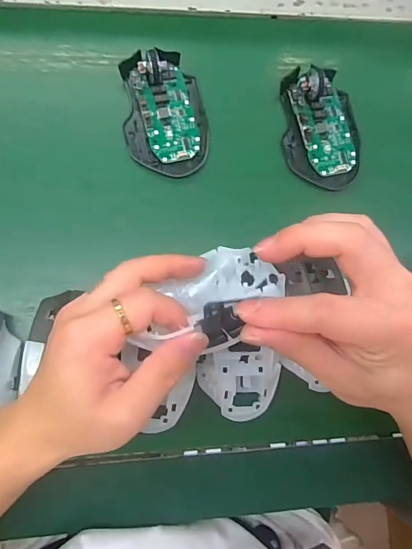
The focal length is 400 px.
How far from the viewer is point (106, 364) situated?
0.740 feet

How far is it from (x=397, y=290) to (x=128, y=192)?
242 mm

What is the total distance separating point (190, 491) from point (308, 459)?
114 mm

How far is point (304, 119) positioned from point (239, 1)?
14.1 centimetres

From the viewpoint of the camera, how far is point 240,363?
0.319m

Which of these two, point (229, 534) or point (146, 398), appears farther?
point (229, 534)

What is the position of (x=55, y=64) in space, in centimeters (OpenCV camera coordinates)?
(-13.8, -19.2, 37.0)

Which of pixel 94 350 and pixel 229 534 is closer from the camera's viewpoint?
pixel 94 350

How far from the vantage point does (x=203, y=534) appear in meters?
0.334

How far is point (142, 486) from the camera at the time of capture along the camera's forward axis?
1.181 feet

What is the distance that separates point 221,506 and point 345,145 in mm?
354

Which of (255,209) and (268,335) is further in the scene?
(255,209)

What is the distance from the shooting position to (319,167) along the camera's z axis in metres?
0.373

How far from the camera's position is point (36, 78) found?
36.6 cm

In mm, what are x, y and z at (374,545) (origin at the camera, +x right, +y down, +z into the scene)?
(220, 352, 527)

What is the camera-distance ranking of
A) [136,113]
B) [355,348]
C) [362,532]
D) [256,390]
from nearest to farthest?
[355,348]
[256,390]
[136,113]
[362,532]

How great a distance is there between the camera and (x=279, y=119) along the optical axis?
388 millimetres

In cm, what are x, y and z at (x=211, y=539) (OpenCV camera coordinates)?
(0.4, 22.0, 33.5)

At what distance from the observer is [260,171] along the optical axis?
0.382 meters

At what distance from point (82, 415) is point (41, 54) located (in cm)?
32.6

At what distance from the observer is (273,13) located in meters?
0.404

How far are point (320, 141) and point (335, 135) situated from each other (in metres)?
0.017

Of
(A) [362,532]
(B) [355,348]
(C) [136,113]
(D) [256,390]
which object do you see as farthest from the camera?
(A) [362,532]
